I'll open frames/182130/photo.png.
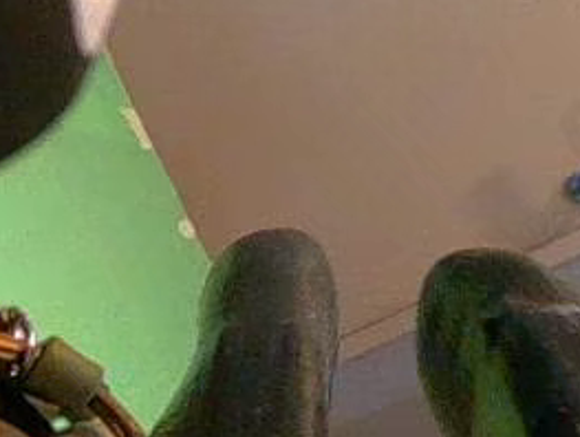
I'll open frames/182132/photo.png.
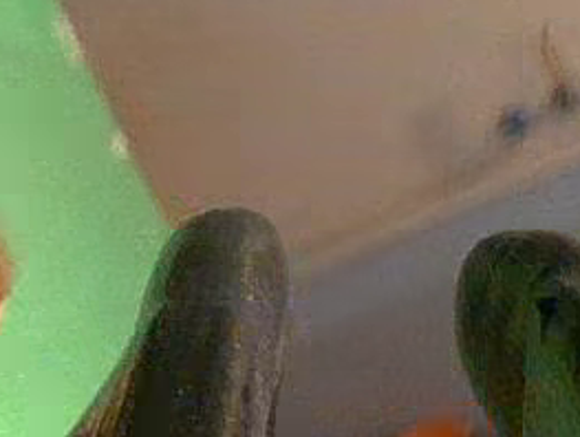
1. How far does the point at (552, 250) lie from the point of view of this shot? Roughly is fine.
Around 9 centimetres.
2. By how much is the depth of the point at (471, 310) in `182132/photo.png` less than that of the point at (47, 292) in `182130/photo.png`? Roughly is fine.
56 centimetres.
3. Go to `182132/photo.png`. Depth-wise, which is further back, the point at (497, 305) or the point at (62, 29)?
The point at (62, 29).
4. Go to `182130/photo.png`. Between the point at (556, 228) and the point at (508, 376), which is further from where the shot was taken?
The point at (556, 228).
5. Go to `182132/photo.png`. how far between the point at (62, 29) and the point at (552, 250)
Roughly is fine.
Around 89 centimetres.
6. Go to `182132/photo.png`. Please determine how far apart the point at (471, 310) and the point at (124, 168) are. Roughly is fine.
Around 84 centimetres.
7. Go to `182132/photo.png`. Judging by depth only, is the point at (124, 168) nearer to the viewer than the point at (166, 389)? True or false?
False.
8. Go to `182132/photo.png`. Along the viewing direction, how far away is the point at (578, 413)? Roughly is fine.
Around 7 centimetres.
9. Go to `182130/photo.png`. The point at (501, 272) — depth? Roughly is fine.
Around 9 centimetres.
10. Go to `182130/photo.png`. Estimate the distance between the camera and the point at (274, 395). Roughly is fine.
Around 7 centimetres.
